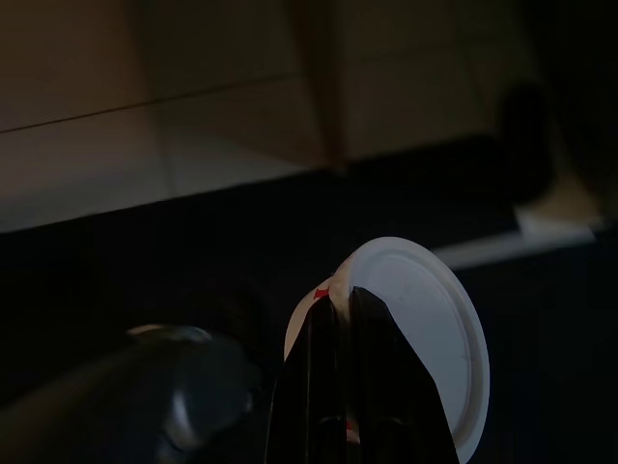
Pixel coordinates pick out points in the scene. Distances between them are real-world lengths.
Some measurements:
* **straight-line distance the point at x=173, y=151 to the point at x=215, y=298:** 26.7 centimeters
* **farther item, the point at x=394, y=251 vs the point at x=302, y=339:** The point at x=394, y=251
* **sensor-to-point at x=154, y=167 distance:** 67.9 centimeters
